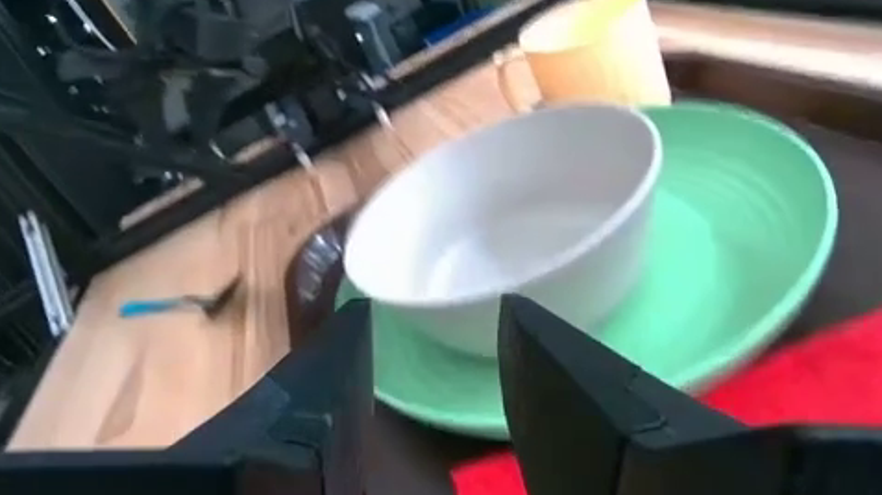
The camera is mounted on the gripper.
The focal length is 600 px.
up/down move to align with the red napkin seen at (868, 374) (tool frame) (centimeters; positive means down) ... +7.0
sideways alignment to the red napkin (centimeters; positive means right) ... +16.5
the red napkin approach depth from the gripper tips (centimeters) ... 8.3
